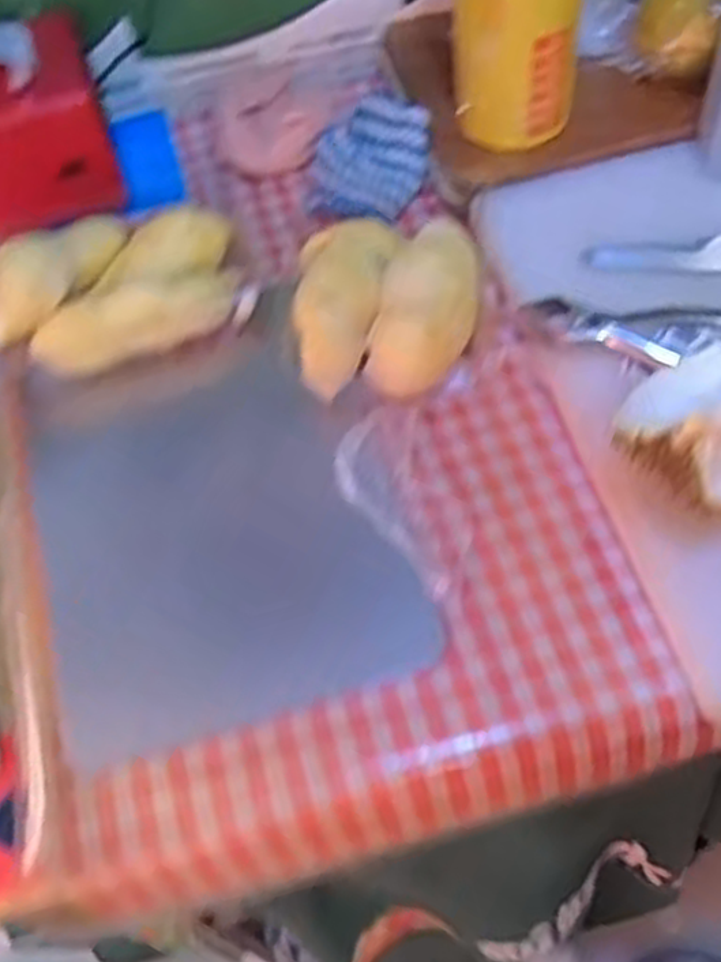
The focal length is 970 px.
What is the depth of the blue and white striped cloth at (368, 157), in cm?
78.7
